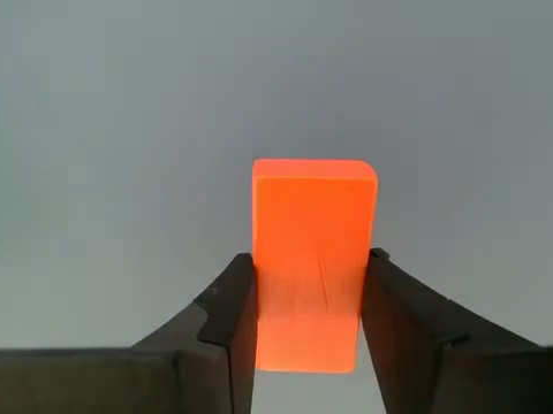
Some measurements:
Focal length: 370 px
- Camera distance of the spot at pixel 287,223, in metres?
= 0.091
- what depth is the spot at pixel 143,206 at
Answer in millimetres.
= 154
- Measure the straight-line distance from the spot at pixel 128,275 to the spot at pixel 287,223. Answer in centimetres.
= 10.3
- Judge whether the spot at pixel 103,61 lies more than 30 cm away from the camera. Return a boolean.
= false
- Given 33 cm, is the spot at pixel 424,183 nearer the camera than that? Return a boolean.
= true
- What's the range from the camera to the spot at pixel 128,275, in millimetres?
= 164
